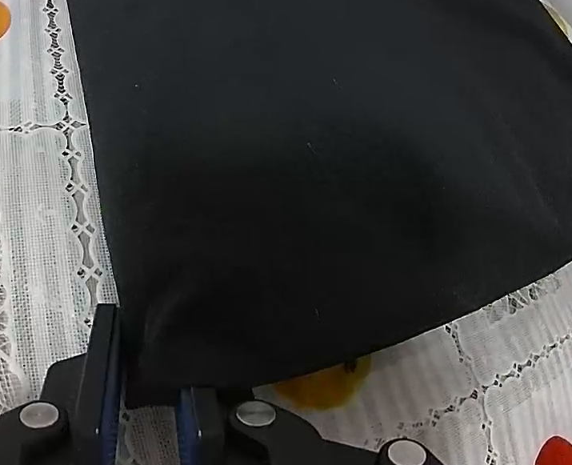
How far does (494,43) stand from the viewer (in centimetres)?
20.1

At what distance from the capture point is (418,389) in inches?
6.21

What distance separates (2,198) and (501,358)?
190 millimetres

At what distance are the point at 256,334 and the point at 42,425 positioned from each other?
0.053m

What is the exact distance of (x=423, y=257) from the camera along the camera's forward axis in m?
0.138

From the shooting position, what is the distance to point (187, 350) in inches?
4.06

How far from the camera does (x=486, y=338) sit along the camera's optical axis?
0.600ft

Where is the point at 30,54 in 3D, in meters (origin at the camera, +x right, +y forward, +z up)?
(-0.093, 0.157, 0.067)

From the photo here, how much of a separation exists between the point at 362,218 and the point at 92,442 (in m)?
0.086

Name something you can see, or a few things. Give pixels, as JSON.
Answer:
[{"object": "black garment", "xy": [312, 86]}]

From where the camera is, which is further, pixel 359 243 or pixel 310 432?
pixel 359 243

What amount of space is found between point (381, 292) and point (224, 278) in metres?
0.044

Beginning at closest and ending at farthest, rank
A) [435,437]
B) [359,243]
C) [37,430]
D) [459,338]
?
[37,430] → [359,243] → [435,437] → [459,338]

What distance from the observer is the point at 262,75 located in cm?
13.0

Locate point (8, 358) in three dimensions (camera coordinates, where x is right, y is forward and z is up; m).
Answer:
(-0.068, 0.107, -0.034)

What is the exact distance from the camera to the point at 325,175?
12.7 cm

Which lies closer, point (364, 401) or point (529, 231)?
point (364, 401)

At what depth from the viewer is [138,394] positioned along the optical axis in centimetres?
10.2
